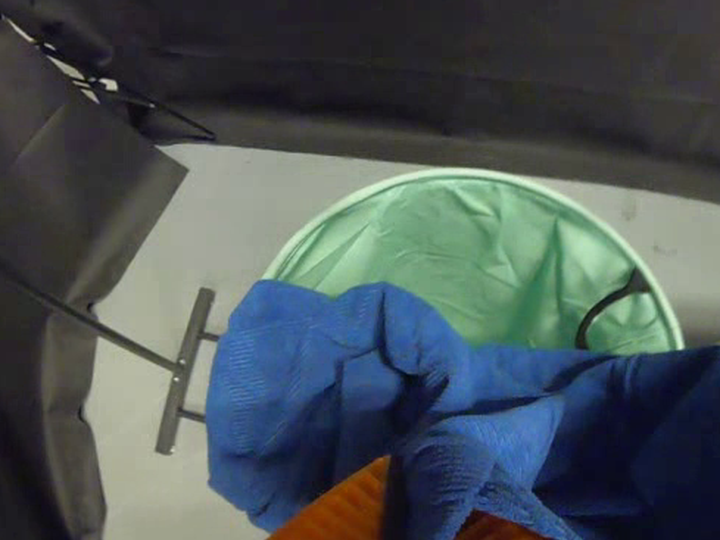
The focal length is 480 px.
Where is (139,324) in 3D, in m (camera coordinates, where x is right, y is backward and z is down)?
(-0.266, -0.518, 0.074)

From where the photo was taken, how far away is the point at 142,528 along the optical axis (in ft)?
1.44

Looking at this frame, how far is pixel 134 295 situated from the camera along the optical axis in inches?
20.91

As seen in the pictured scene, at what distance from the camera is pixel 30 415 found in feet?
1.34

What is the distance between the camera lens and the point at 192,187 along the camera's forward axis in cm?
58.4

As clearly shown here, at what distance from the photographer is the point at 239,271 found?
1.771 ft

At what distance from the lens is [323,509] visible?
4.42 inches

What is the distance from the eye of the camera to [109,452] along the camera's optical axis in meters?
0.48

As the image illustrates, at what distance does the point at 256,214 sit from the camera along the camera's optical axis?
56.9 cm

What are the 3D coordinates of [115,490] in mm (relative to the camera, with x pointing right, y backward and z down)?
(-308, -460, 303)

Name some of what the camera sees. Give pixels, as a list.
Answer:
- blue knitted garment (595, 434)
- round green laundry hamper (477, 243)
